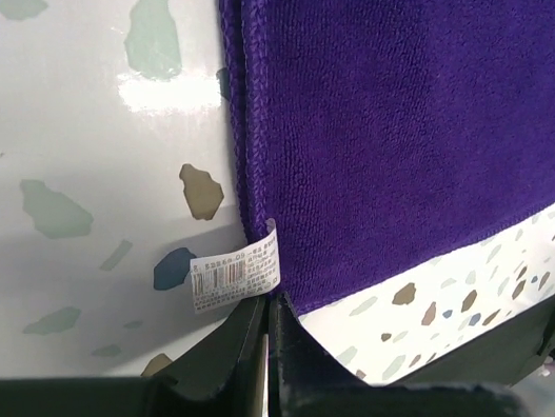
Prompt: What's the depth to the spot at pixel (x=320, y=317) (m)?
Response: 0.179

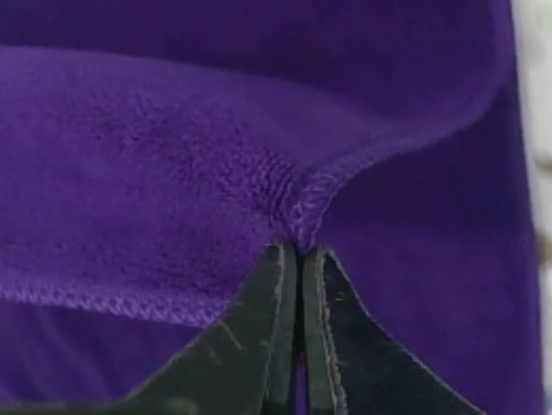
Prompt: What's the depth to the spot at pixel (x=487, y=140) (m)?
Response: 0.275

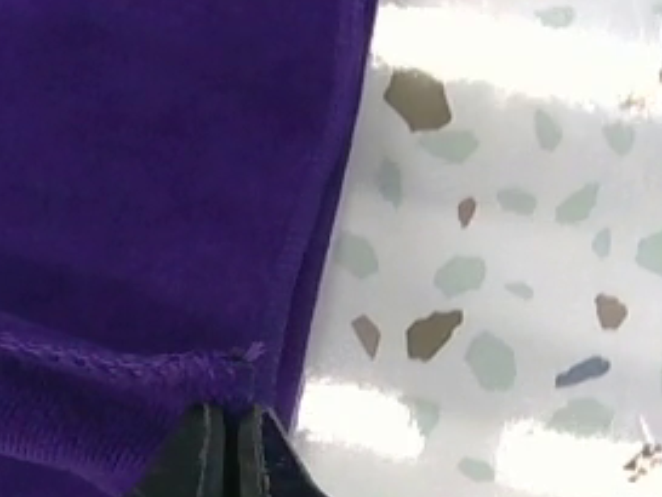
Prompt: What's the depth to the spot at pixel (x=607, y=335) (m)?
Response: 0.291

